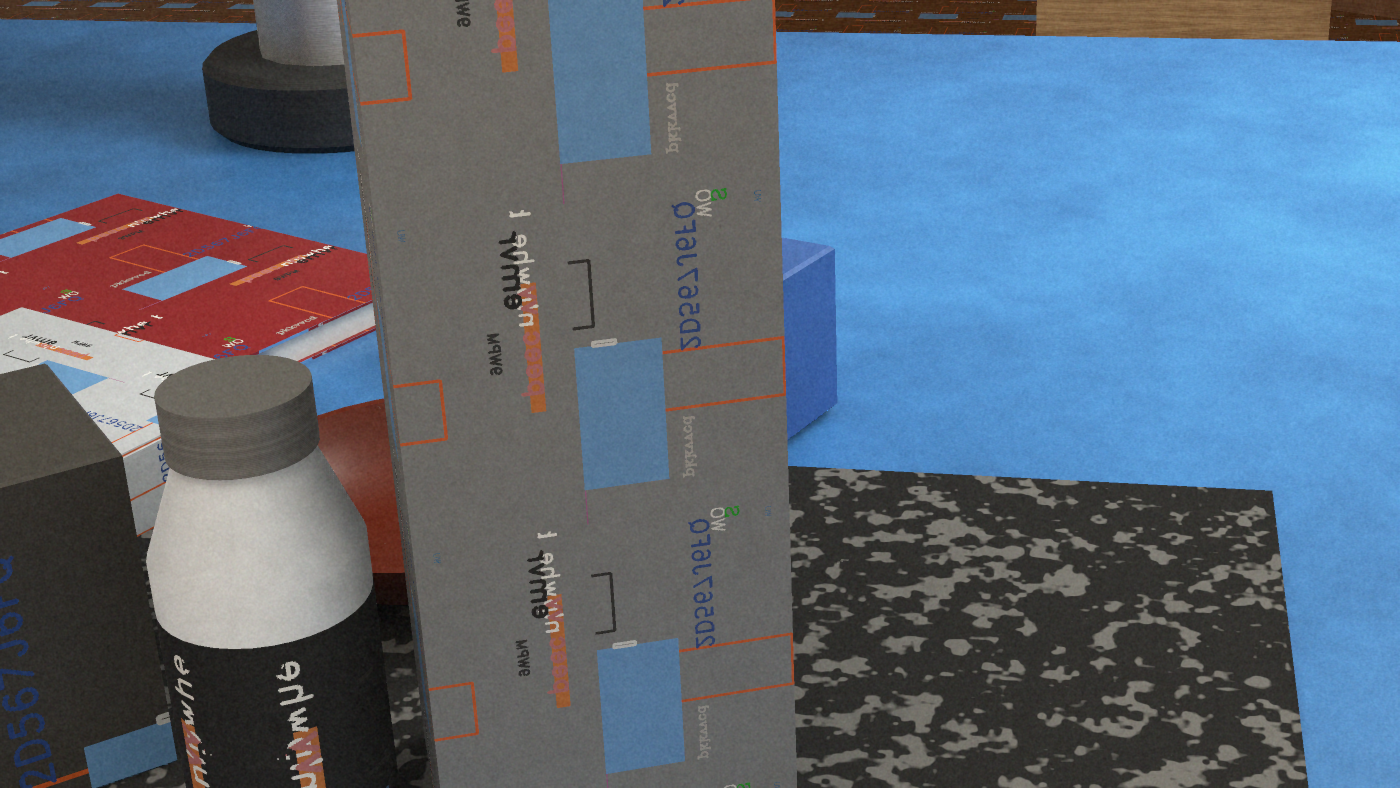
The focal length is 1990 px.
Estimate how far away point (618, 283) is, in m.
0.364
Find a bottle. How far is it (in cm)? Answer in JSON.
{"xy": [264, 588], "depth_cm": 38.1}
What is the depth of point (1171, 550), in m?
0.542
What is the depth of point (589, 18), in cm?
34.3
